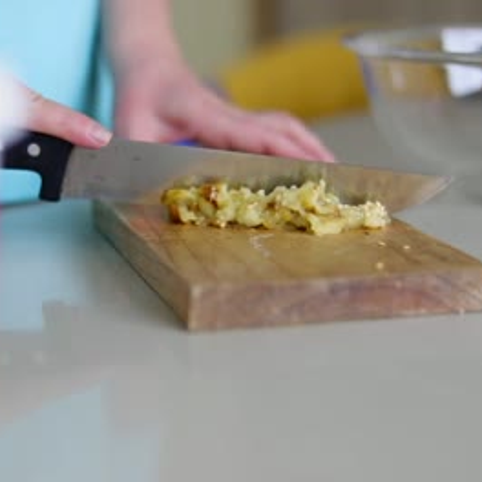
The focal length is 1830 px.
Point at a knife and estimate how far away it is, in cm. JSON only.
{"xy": [194, 168], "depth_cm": 105.8}
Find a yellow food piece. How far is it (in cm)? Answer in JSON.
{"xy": [272, 209], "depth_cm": 102.8}
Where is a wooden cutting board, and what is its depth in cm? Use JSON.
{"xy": [291, 271], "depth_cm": 92.6}
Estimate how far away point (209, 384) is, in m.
0.832
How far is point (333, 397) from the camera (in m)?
0.822
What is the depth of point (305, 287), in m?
0.907
